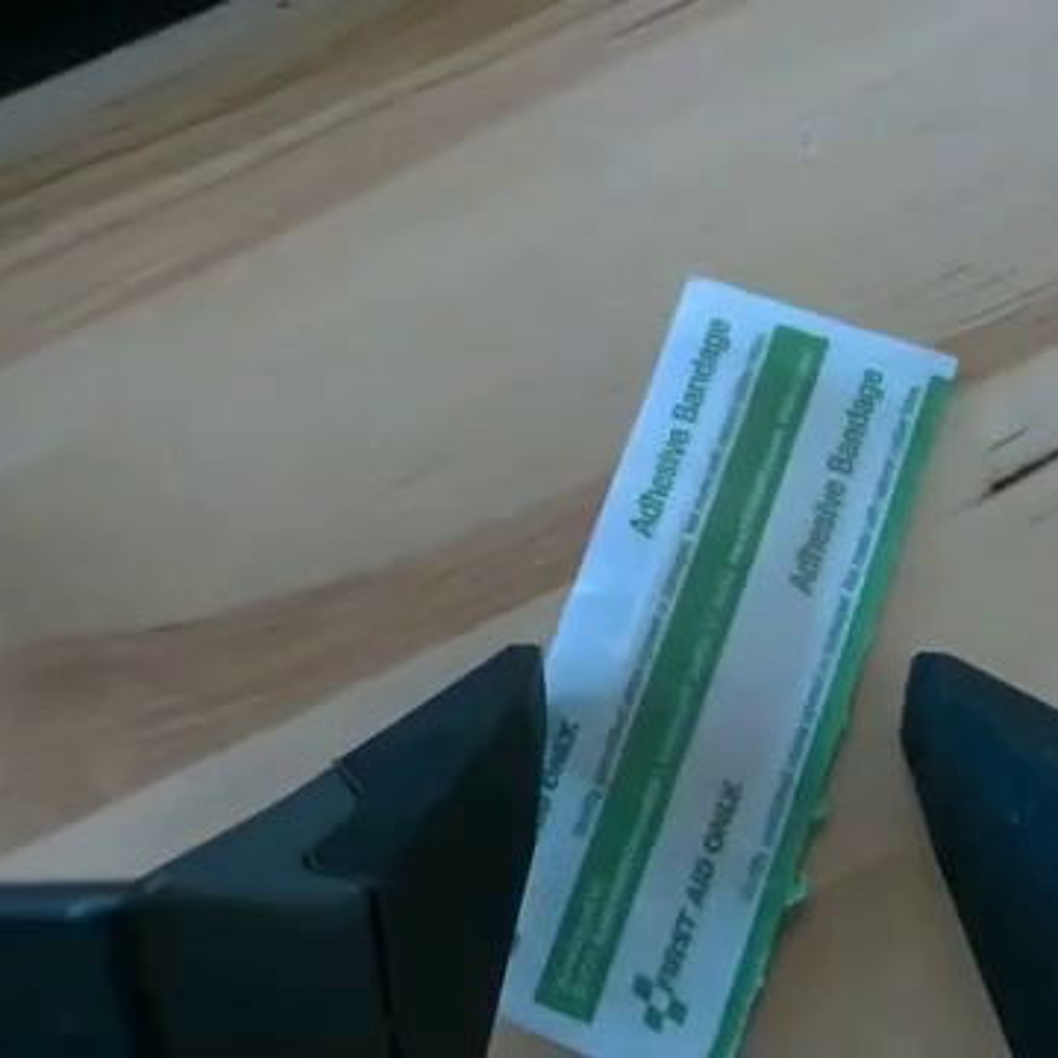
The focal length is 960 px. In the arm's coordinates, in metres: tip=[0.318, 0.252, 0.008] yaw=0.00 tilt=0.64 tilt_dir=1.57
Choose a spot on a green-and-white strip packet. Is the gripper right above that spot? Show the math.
Green-and-white strip packet: pixel (721, 612)
Spot straight below the gripper: (746, 704)
Offset right in the picture ~ -0.003 m
Offset up in the picture ~ 0.010 m
Picture right, in the arm's axes = (cos(yaw), sin(yaw)) = (cos(0.00), sin(0.00)) = (1.000, 0.000)
Picture up, in the arm's axes = (-sin(yaw), cos(yaw)) = (0.000, 1.000)
Move = offset right * picture right + offset up * picture up = -0.003 * (1.000, 0.000) + 0.010 * (0.000, 1.000) = (-0.003, 0.010) m
Goal = tip + move = (0.318, 0.252) + (-0.003, 0.010) = (0.315, 0.262) m
Length of the move = sqrt((-0.003)**2 + 0.010**2) = 0.010 m
Lined up (within 0.02 m)? 0.010 < 0.02, so yes
